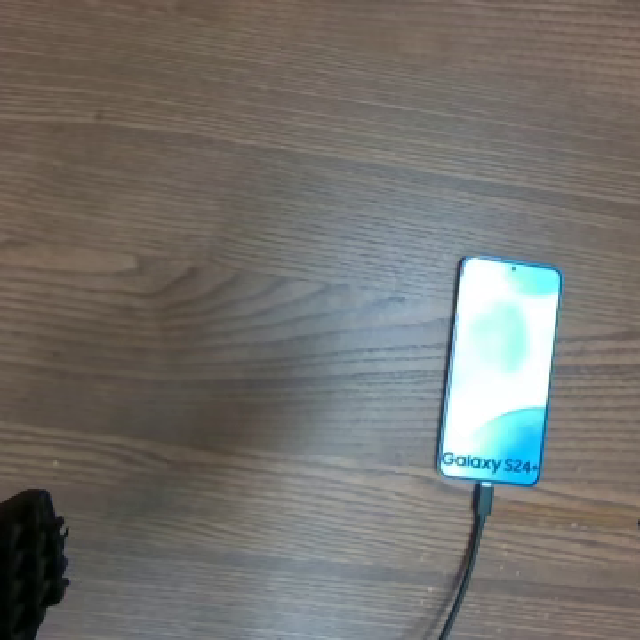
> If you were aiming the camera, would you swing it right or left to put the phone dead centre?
right
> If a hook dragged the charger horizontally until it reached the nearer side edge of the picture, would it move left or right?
right
